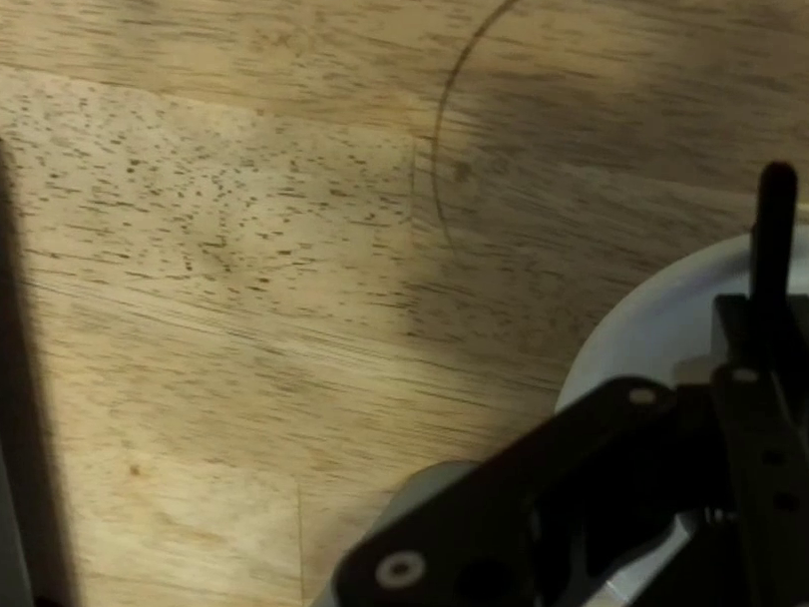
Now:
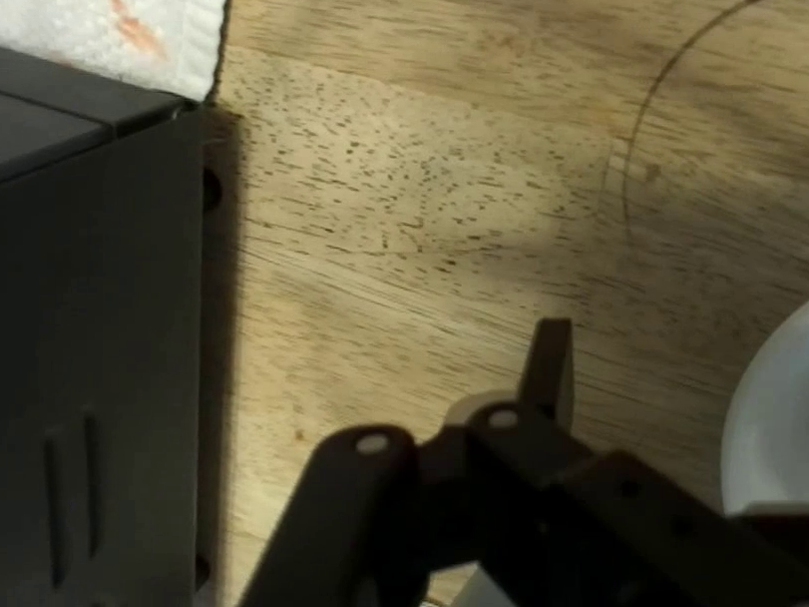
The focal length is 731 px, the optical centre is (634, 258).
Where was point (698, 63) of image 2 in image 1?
[493, 52]
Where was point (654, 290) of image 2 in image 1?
[484, 292]
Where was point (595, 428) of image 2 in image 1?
[447, 437]
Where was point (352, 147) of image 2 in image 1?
[132, 165]
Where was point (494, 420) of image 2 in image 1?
on the gripper
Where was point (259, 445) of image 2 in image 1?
[93, 485]
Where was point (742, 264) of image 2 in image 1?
[570, 259]
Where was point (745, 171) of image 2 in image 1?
[559, 163]
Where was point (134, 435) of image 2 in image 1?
out of view
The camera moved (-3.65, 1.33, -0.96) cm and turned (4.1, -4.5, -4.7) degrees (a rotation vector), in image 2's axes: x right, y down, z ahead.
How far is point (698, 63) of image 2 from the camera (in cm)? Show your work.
Match in image 1: (493, 52)
Lens distortion: small
Without the rotation = (493, 52) rotated by (-4.1, 4.5, 4.7) degrees = (568, 101)
Shift in x = 568 - 698 = -130 px
Pixels from centre = 568 - 634 = -66 px
Depth = (focal length · move right - pixels from centre · move ahead) / shift = (731 · (-3.65) - (-66) · (-0.96)) / (-130) = (-2668.15 - 63.36) / (-130) = -2731.51 / (-130) = 21.0 cm
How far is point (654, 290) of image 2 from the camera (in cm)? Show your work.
Match in image 1: (484, 292)
Lens distortion: small
Without the rotation = (484, 292) rotated by (-4.1, 4.5, 4.7) degrees = (538, 334)
Shift in x = 538 - 654 = -116 px
Pixels from centre = 538 - 634 = -96 px
Depth = (focal length · move right - pixels from centre · move ahead) / shift = (731 · (-3.65) - (-96) · (-0.96)) / (-116) = (-2668.15 - 92.16) / (-116) = -2760.31 / (-116) = 23.8 cm
